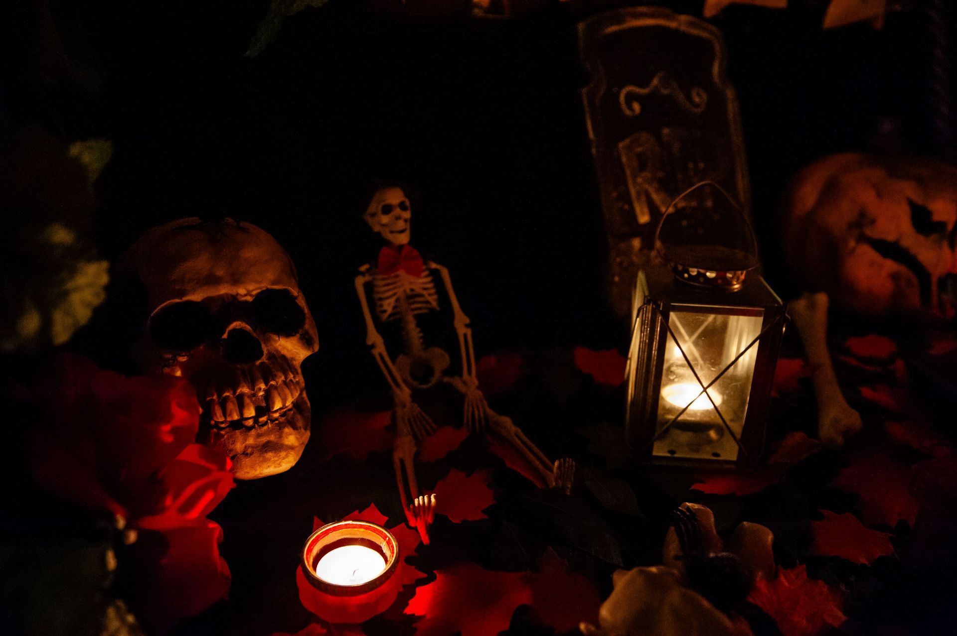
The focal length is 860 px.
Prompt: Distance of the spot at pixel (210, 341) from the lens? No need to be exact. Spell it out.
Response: Fifty-one centimetres

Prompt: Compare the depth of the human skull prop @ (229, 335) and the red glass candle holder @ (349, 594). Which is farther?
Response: The human skull prop

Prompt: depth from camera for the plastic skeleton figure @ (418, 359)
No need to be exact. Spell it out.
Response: Sixty-one centimetres

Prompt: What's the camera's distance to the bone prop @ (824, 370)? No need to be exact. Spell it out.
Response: Sixty-three centimetres

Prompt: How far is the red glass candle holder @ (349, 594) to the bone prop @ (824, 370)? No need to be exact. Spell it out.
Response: Thirty-eight centimetres

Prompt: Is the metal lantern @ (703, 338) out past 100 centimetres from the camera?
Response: No

